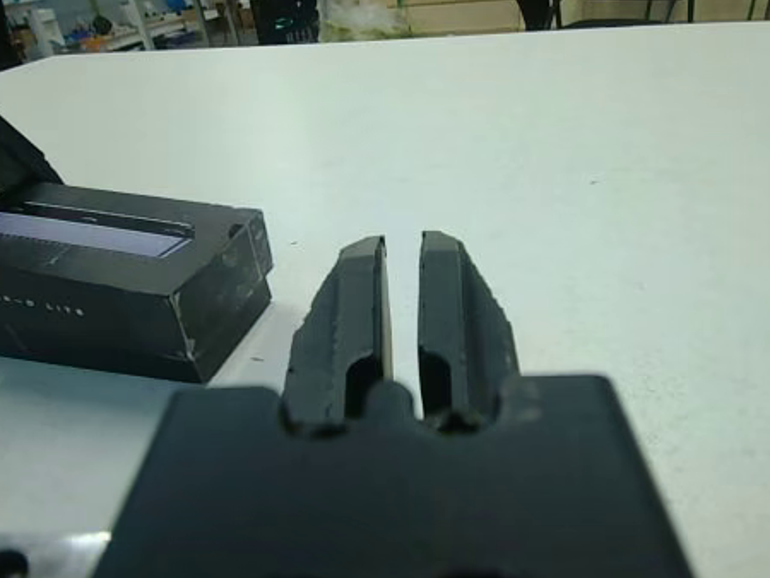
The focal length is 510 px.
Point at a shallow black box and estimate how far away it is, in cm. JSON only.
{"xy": [103, 281], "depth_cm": 15.1}
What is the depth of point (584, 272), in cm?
20.0
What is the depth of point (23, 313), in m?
0.17
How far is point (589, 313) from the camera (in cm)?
17.9
